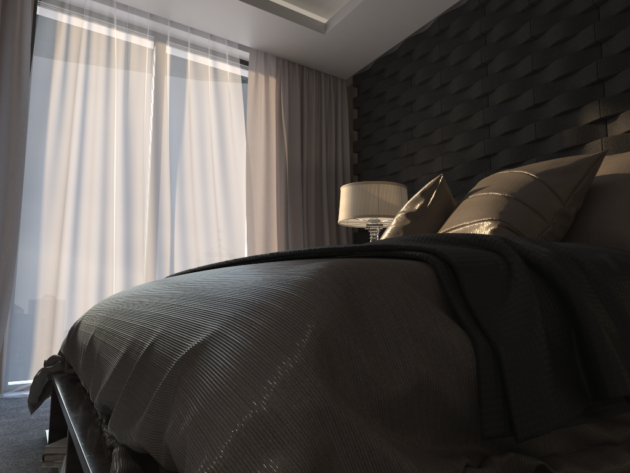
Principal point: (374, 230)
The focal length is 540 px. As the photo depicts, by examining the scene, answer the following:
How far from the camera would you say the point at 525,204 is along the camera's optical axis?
1797mm

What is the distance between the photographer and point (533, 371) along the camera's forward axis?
0.67 meters

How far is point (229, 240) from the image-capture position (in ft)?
13.2

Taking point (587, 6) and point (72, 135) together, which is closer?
point (587, 6)

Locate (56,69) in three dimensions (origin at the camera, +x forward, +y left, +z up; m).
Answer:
(3.37, 1.97, 1.01)

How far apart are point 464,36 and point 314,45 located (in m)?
1.25

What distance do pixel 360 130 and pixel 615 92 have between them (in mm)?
2428

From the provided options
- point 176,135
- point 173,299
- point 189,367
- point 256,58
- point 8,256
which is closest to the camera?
point 189,367

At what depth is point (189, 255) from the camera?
3777mm

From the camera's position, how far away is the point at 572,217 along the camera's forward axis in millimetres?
1834

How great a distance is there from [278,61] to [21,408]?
303 cm

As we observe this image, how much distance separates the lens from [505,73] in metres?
3.27

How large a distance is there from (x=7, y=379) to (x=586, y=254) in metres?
3.30

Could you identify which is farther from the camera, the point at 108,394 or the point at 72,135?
the point at 72,135

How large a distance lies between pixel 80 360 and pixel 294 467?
4.00 feet

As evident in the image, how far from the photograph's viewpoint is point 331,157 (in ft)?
15.4

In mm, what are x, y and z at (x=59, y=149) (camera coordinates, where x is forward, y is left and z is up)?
(3284, 1912, 496)

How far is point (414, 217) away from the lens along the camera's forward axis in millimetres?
2135

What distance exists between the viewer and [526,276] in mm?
754

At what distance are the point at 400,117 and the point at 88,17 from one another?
7.27 feet

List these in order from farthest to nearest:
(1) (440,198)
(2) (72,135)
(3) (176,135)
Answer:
1. (3) (176,135)
2. (2) (72,135)
3. (1) (440,198)

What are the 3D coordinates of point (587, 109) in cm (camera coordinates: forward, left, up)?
(274, -108, 61)

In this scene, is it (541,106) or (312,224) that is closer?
(541,106)
